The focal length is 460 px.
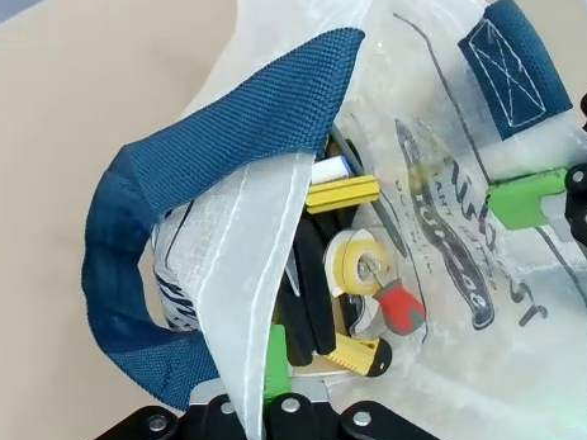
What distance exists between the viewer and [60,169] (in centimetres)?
35.7

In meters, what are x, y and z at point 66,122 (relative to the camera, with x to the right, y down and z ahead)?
(-0.195, -0.088, 0.361)

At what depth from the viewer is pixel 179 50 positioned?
0.390 meters

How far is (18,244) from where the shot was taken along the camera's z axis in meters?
0.343

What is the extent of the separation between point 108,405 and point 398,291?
0.870 feet

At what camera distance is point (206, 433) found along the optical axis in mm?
99

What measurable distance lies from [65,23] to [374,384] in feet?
1.423

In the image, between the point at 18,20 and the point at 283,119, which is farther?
the point at 18,20

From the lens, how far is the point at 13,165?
0.347 m

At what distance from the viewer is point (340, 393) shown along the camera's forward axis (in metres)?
0.391

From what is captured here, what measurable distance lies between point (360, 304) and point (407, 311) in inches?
1.57

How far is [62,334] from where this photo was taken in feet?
1.135

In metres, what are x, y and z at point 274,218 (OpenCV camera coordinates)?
(-0.005, 0.000, 0.120)

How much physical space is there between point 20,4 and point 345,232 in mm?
1453

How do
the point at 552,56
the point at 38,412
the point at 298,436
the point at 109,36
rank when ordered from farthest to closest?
the point at 552,56, the point at 109,36, the point at 38,412, the point at 298,436

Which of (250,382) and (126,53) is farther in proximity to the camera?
(126,53)

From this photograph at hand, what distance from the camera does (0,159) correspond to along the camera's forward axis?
344mm

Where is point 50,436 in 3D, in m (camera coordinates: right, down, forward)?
(-0.212, 0.190, 0.333)

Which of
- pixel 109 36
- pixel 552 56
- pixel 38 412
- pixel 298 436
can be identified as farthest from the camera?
pixel 552 56

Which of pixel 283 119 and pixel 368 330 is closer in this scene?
pixel 283 119

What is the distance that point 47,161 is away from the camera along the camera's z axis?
0.355 metres

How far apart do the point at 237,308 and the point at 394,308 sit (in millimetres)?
283

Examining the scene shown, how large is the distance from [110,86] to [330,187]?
0.214m
